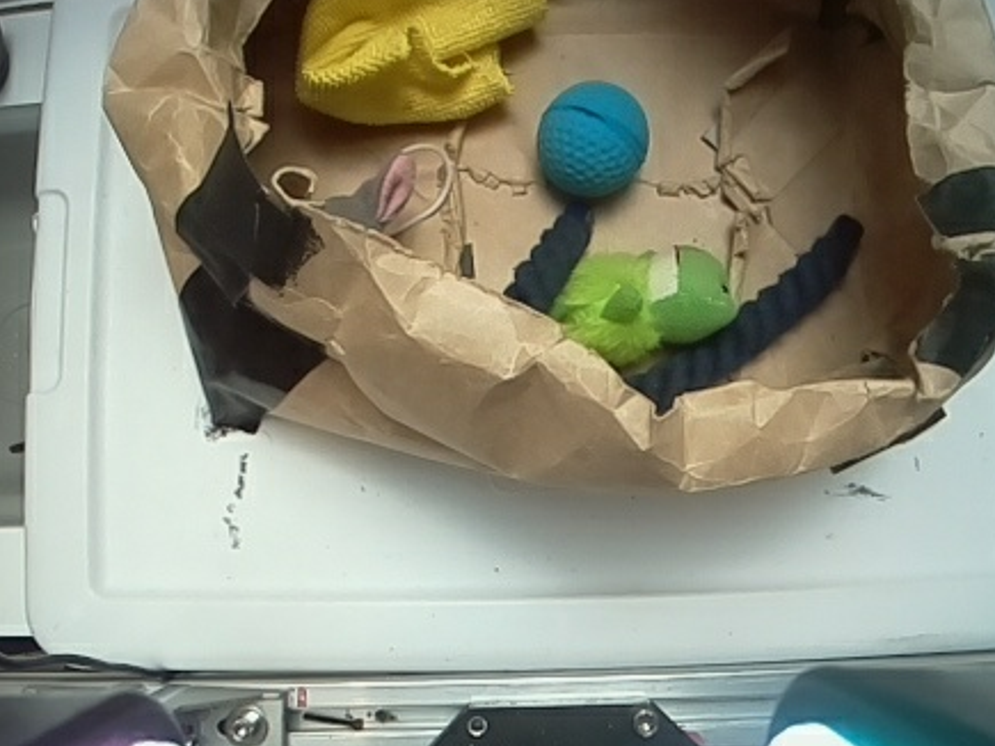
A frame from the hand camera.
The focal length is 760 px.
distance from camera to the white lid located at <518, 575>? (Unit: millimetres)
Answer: 285
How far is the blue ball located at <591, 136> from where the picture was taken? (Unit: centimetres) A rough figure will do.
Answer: 26
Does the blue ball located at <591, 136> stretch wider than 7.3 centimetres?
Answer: No.
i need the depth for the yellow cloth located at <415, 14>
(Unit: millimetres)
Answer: 279
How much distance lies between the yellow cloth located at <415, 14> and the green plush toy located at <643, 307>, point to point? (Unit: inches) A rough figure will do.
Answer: 6
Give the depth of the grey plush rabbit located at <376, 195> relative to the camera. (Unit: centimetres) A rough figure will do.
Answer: 28
